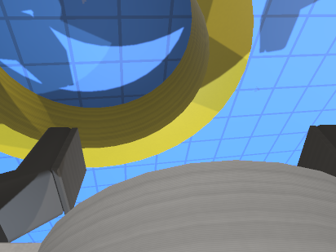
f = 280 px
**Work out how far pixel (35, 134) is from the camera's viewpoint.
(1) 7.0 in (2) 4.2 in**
2

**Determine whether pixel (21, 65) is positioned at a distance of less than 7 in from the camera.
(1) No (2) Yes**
2

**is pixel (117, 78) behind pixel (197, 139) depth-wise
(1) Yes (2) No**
2

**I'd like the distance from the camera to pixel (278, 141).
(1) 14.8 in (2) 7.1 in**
2

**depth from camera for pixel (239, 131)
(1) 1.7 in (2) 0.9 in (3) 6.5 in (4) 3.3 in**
3

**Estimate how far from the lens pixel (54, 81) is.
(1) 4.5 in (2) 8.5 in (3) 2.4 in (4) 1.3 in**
1

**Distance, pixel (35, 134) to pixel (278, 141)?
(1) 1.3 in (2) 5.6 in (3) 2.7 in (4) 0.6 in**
2

